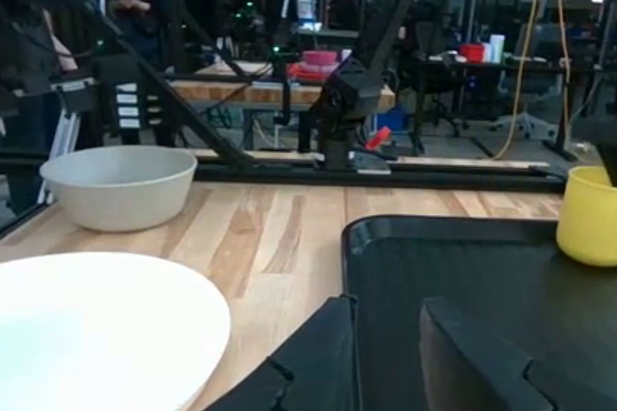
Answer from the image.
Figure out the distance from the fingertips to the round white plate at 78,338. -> 346 mm.
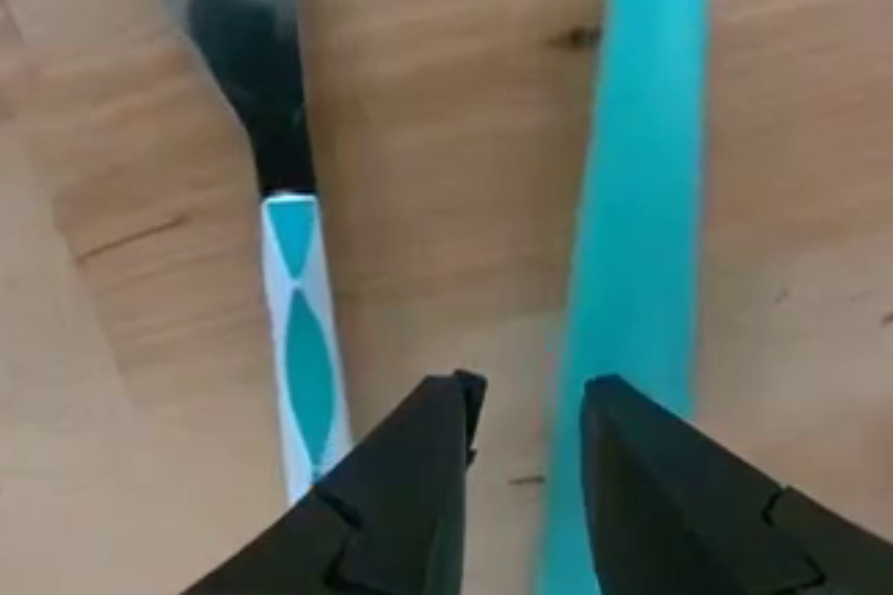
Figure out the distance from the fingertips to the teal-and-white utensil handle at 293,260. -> 37 mm.
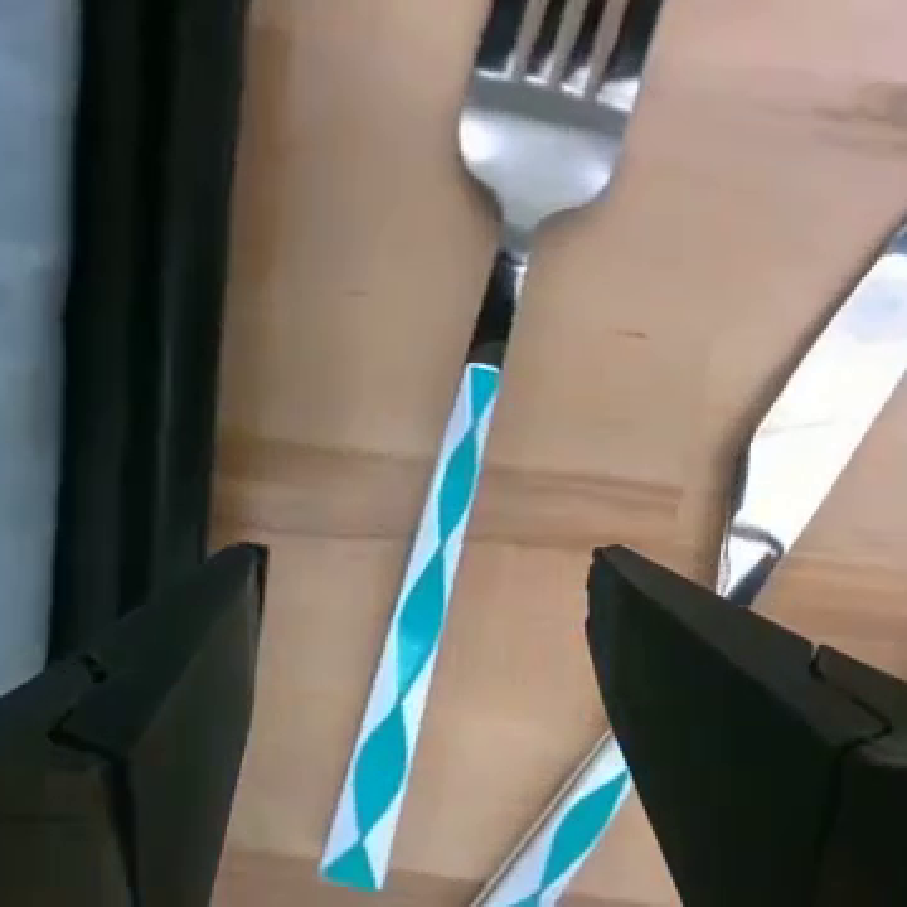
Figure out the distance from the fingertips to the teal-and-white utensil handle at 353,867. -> 111 mm.
